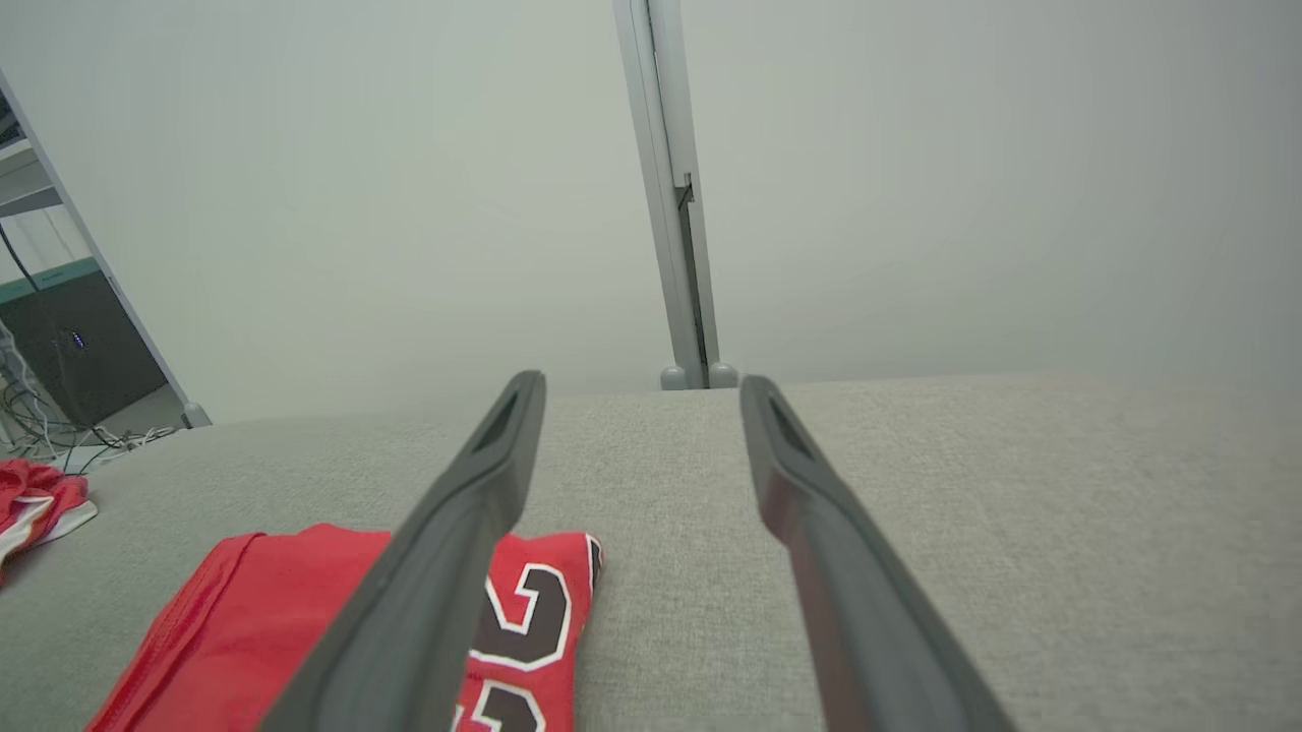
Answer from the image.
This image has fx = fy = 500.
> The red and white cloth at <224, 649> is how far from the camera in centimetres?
20.2
